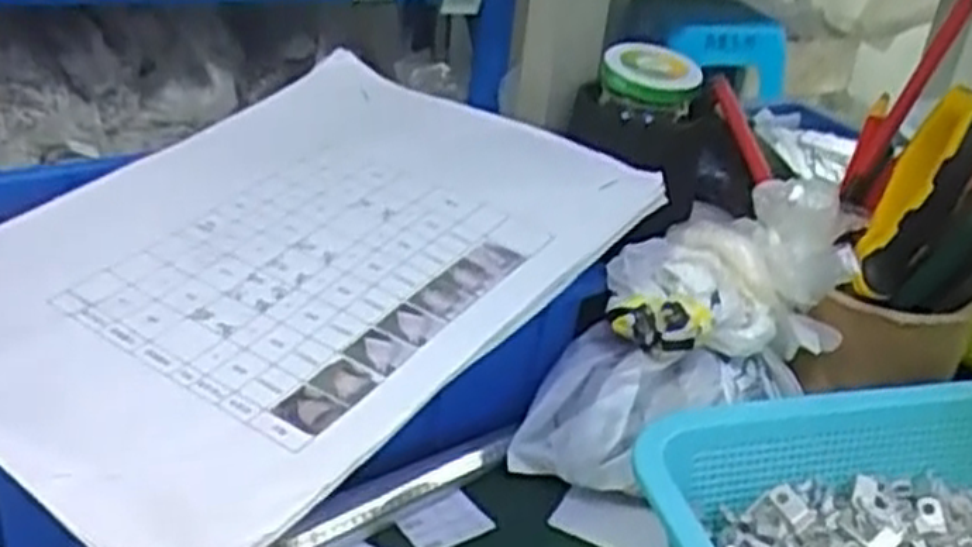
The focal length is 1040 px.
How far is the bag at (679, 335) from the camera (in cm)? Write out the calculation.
Endpoints: (506, 460), (849, 248)
Physical size ≈ 18.9 cm
Size in the image = √((849 - 506)² + (460 - 248)²) = 403 px
Distance from the camera = focal length · physical size / size in the image = 1040 · 18.9 / 403 = 48.8 cm
